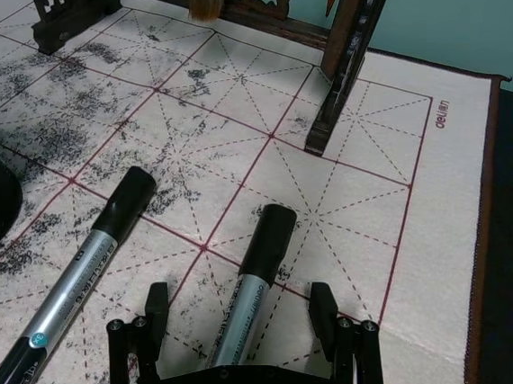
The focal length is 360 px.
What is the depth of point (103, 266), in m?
0.191
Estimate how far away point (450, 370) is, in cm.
16.7
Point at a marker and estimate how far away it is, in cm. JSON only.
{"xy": [15, 375], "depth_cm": 15.4}
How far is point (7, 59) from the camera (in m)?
0.313
